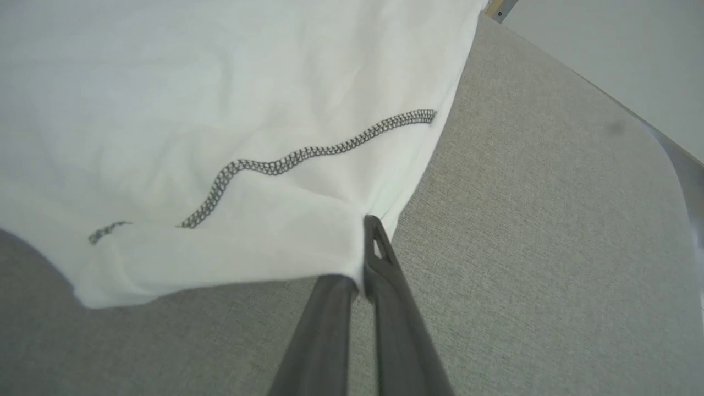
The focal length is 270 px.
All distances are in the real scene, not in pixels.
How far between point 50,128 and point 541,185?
1.039ft

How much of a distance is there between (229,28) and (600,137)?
34.1cm

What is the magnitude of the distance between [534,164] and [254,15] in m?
0.241

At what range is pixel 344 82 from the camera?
17.6cm

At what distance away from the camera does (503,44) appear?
26.7 centimetres

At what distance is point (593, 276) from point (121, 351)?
296mm

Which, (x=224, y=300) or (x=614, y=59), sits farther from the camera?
(x=614, y=59)

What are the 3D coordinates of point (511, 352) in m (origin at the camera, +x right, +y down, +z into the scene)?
(0.097, 0.095, 0.161)

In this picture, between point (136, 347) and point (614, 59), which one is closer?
point (136, 347)

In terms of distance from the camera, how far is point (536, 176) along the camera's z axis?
0.213 meters

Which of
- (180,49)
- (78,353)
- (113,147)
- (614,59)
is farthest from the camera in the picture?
(614,59)

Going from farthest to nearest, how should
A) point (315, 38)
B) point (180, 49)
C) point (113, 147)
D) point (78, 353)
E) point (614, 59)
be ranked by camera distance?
point (614, 59) > point (315, 38) > point (180, 49) > point (113, 147) > point (78, 353)

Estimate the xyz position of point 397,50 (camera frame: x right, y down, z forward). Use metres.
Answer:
(0.032, -0.101, 0.185)

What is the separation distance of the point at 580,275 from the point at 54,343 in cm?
31.2

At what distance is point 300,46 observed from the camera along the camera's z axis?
0.185 metres

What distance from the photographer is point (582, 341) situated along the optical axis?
0.177 meters

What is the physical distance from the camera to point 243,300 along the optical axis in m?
0.134

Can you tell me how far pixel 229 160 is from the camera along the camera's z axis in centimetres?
13.9

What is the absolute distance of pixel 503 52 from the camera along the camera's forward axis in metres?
0.261

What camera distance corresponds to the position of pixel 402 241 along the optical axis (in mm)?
163

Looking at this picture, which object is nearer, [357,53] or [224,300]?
[224,300]

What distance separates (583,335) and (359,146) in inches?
7.86

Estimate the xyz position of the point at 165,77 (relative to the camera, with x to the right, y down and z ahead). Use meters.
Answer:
(-0.110, -0.071, 0.158)
